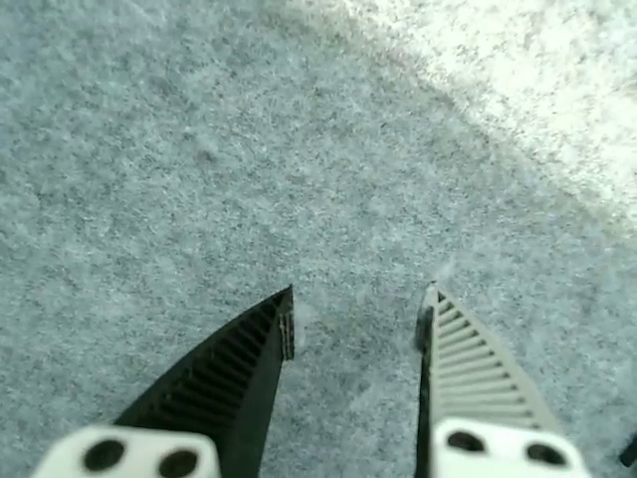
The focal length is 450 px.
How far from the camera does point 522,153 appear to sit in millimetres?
140

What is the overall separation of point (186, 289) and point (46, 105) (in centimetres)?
7.0

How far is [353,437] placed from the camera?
182mm

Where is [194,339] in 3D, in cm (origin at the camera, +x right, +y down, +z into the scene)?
(-4.5, 3.6, 16.3)

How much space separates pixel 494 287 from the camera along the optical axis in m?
0.156

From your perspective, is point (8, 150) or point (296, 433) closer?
point (8, 150)

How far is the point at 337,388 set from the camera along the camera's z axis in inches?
6.79

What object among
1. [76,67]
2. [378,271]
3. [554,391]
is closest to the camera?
[76,67]

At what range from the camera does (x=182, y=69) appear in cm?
13.0

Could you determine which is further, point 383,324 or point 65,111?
point 383,324

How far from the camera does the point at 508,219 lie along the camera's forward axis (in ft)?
0.482

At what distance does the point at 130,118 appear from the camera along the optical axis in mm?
135

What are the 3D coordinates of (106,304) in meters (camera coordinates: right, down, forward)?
(-0.074, 0.023, 0.158)

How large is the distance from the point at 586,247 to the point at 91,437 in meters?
0.151

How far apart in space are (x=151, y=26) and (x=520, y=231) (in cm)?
12.8

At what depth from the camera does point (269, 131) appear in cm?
13.6

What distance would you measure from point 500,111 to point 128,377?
157mm

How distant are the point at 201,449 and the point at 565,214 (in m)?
0.131

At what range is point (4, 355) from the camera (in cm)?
16.5

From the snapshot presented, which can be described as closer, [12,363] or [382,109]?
[382,109]

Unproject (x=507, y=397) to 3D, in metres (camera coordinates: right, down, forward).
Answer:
(0.035, 0.030, 0.084)

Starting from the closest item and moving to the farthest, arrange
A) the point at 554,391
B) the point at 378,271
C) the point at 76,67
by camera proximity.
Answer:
the point at 76,67 → the point at 378,271 → the point at 554,391

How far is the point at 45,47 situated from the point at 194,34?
0.043 meters
